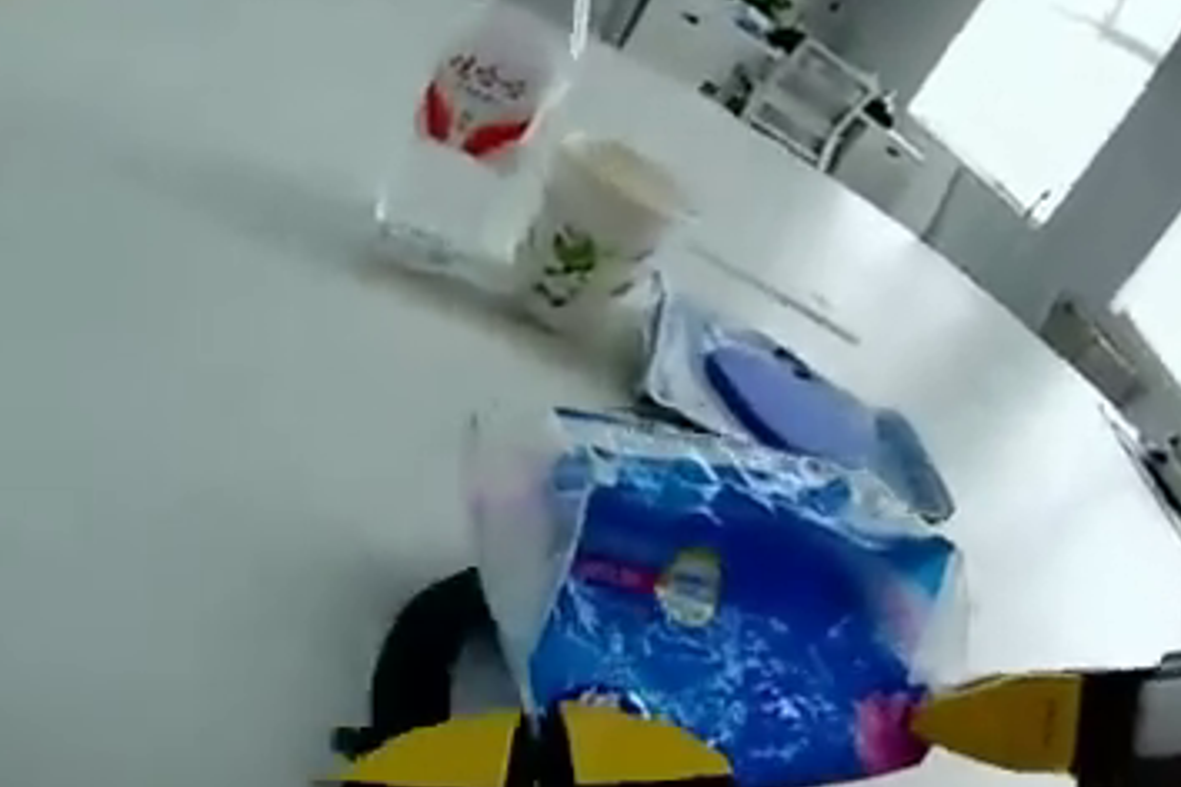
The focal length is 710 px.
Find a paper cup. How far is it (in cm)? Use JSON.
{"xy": [612, 205], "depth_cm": 28.6}
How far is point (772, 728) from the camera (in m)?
0.151
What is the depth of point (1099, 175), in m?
2.296
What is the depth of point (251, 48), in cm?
42.0
